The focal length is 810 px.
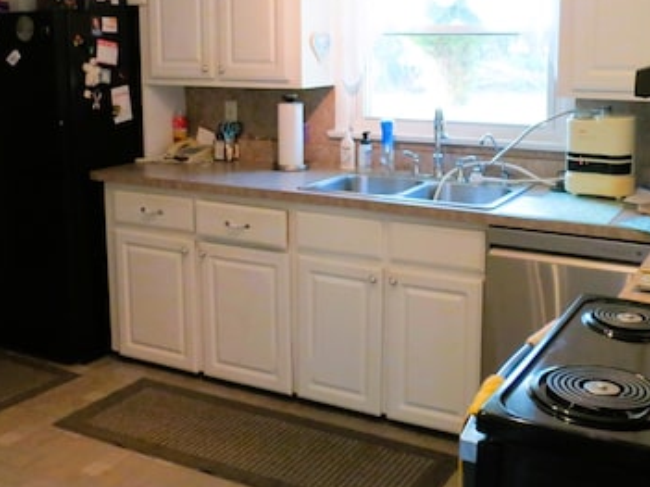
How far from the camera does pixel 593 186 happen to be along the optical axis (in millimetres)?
2875

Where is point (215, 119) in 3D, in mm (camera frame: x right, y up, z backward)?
(-542, 618, -3989)

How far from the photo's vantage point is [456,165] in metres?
3.35

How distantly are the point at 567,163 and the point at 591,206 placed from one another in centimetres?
26

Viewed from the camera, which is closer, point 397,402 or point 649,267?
point 649,267

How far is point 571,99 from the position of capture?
3.08 m

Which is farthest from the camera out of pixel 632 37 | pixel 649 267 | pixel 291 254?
pixel 291 254

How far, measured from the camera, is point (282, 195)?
3.12m

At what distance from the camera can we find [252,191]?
3187 millimetres

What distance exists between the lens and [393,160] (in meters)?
3.52

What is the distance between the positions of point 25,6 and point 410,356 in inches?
106

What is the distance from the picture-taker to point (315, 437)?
3.07m

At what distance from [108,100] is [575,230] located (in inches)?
86.6

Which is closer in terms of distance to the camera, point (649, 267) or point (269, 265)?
point (649, 267)

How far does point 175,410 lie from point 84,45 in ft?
5.29

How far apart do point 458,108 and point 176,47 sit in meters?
1.31

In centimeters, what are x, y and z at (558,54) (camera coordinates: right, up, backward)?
(88, 71, -296)

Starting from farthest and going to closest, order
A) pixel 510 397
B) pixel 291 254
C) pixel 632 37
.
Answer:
pixel 291 254
pixel 632 37
pixel 510 397

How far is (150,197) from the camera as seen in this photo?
3.49 m

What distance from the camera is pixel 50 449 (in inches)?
119

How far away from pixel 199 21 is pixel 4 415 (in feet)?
5.98

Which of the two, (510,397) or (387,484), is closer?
(510,397)

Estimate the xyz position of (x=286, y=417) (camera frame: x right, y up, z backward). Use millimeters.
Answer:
(-149, -671, -3228)
